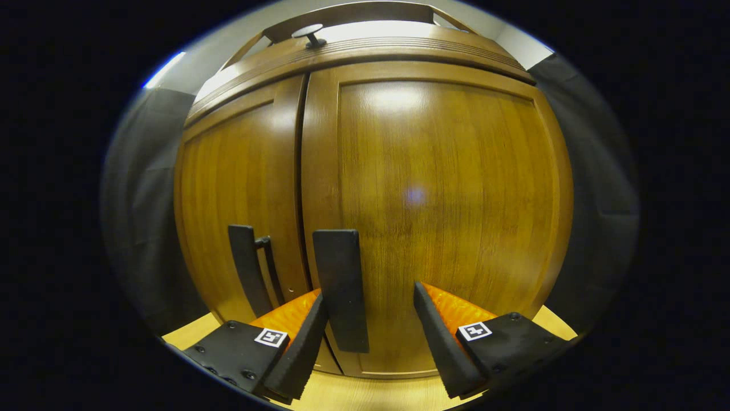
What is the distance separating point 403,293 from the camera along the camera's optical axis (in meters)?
0.14

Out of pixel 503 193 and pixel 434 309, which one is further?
pixel 503 193

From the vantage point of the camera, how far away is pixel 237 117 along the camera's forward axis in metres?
0.15

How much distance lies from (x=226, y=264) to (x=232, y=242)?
9.6 centimetres

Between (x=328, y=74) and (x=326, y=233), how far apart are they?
17.1 centimetres

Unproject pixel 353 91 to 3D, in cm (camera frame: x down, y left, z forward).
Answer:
(-11.9, 1.1, 13.0)

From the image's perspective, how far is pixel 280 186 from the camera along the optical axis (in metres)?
0.15

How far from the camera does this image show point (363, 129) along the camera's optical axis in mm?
132

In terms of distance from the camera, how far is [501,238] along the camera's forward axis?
0.12 metres

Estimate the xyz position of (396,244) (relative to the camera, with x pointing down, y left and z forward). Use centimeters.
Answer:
(2.9, -2.3, 13.6)

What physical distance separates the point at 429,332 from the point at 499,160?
151 millimetres

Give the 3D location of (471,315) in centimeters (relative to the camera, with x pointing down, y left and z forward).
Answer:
(6.8, -6.0, 7.4)

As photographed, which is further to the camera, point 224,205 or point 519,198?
point 224,205

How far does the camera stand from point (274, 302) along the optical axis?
0.16 m

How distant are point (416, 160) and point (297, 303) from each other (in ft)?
0.48

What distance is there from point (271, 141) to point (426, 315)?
0.21m

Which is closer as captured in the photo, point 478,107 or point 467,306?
point 467,306

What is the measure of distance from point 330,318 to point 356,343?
37 millimetres

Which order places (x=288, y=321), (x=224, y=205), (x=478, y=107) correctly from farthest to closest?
(x=224, y=205)
(x=478, y=107)
(x=288, y=321)

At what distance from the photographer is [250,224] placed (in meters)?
0.16

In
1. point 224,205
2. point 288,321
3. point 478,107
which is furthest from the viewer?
point 224,205

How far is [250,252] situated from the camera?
0.12m

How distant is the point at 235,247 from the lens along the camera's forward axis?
12.5cm
